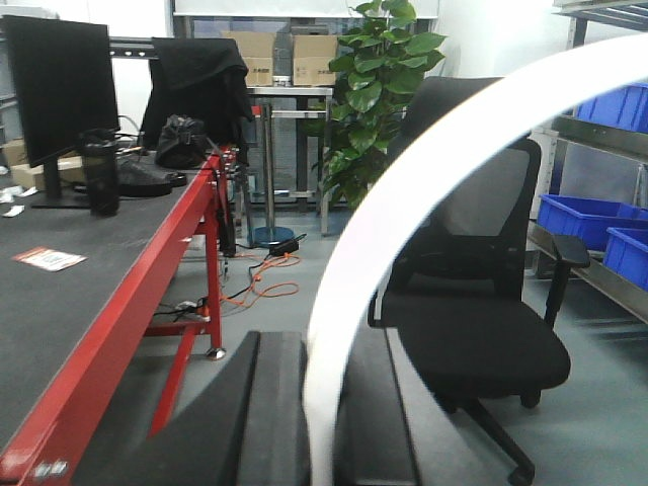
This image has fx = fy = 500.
the leafy plant at (380, 82) distance from viewpoint	2.77 m.
closer to camera (the spot at pixel (363, 60) vs the dark monitor at (61, 96))	The dark monitor at (61, 96).
the spot at pixel (15, 64) distance to camera	1.03 m.
relative depth the spot at pixel (343, 54) wrt the spot at pixel (61, 463)	2.46 m.
